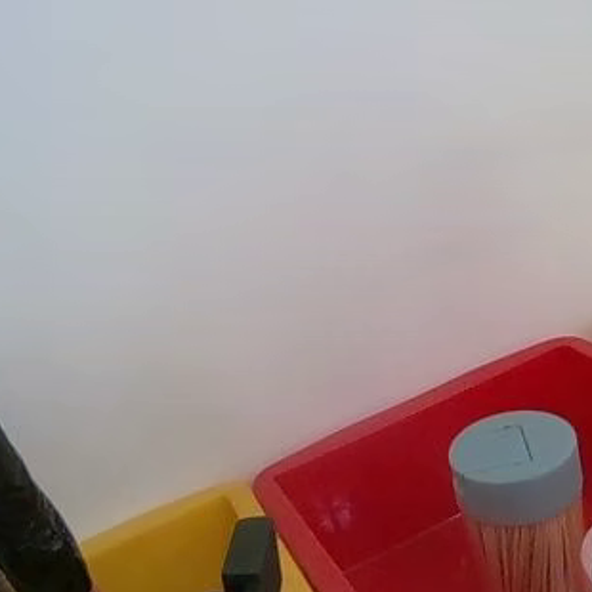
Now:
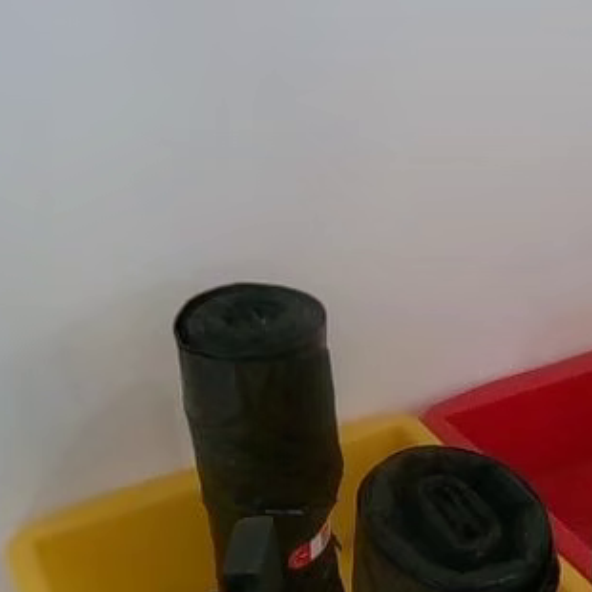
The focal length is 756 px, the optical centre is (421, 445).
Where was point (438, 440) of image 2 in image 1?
[261, 509]
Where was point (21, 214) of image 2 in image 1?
out of view
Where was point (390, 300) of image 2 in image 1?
[190, 372]
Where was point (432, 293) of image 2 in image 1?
[240, 354]
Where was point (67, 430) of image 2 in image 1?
out of view
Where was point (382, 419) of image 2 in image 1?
[213, 493]
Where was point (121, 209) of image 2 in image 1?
out of view
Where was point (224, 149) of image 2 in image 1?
out of view
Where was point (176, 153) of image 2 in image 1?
out of view
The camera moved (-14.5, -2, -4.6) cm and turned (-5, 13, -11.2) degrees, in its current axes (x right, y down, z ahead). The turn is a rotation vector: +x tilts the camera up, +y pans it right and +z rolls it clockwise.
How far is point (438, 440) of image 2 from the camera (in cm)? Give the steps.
Same point in image 1: (261, 509)
Lens distortion: small
Corrected for the turn = (261, 509) rotated by (5, -13, 11.2) degrees = (67, 393)
Disparity in x = 67 - 438 = -371 px
Pixels from centre = 67 - 421 = -354 px
Depth = (focal length * move right - pixels from centre * move ahead) / disparity = (756 * (-14.5) - (-354) * (-4.6)) / (-371) = (-10962 - 1628.4) / (-371) = -12590.4 / (-371) = 33.9 cm
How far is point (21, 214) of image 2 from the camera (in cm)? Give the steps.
Same point in image 1: out of view, so can't triangulate
Depth by eye ≈ 23.5 cm
